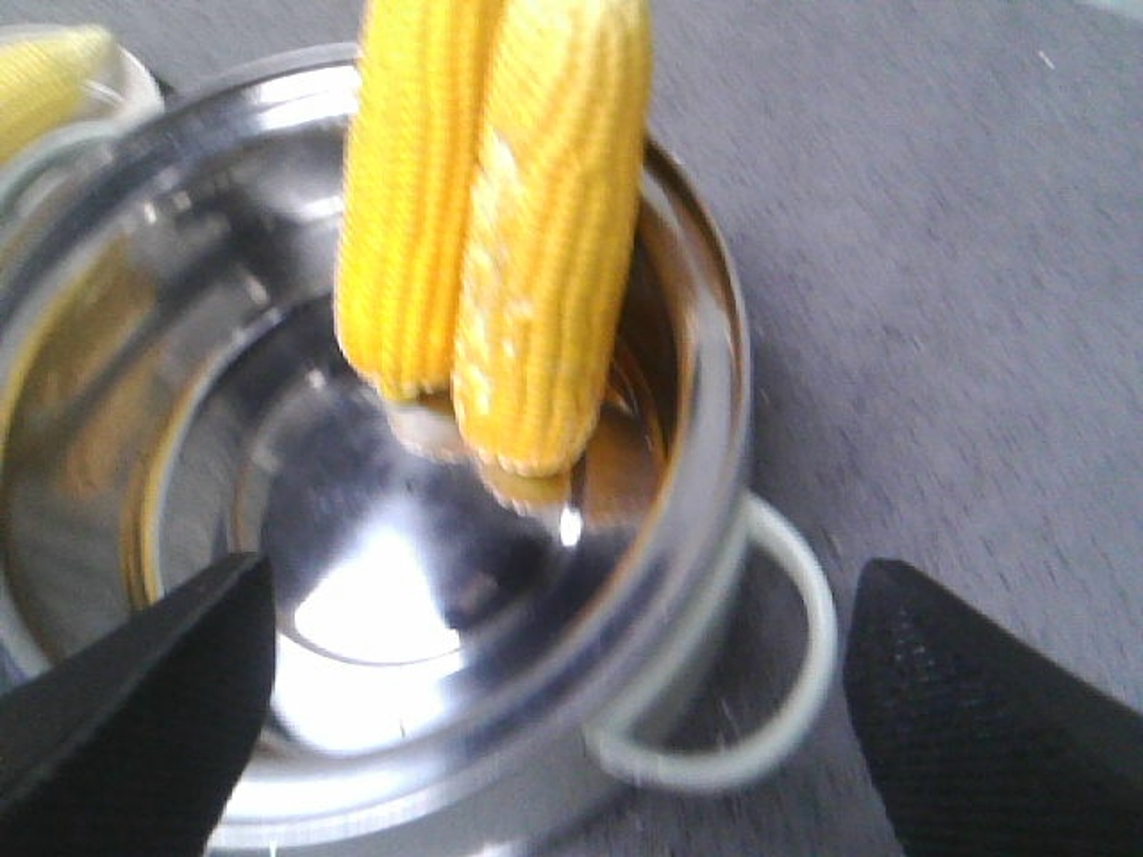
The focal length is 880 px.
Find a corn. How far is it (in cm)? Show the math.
Location: (411, 156)
Endpoints: (347, 186), (467, 202)
Size in pixels = sqrt((467 - 347)^2 + (202 - 186)^2) = 121 px
Physical size ≈ 3.9 cm
Distance from the camera = focal length * physical size / size in pixels = 880 * 3.9 / 121 = 28.4 cm
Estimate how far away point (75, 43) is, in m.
0.465
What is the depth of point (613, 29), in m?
0.218
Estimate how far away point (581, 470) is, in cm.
32.9
